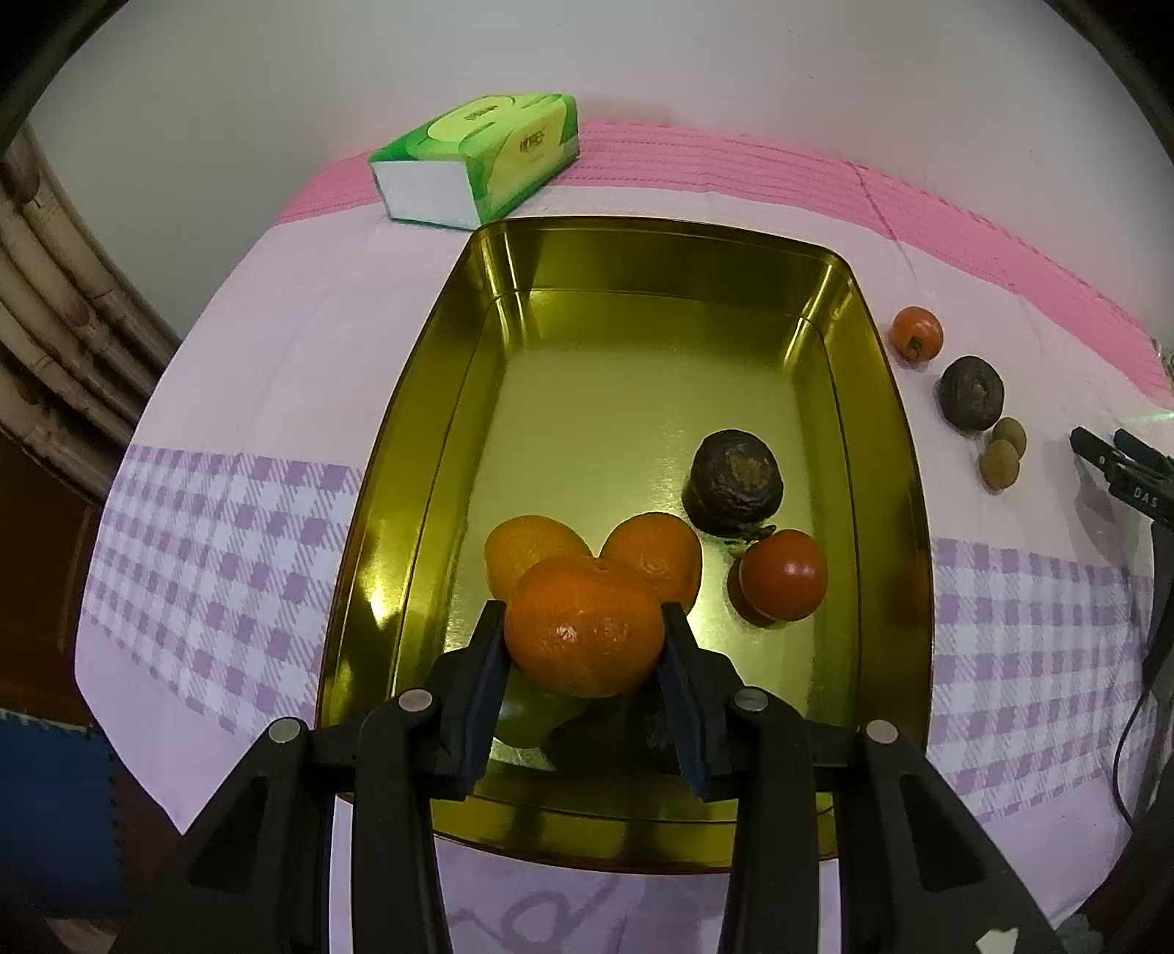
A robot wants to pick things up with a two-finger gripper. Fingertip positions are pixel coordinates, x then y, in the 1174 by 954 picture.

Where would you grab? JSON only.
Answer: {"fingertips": [[697, 434], [792, 647]]}

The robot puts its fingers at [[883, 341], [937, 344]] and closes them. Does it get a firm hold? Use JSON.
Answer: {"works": true}

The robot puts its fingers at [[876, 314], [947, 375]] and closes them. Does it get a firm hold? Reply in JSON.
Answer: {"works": false, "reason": "blocked"}

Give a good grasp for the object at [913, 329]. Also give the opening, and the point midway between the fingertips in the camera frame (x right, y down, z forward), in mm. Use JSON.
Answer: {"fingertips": [[894, 307], [911, 380]], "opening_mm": 59, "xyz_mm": [176, -88, 194]}

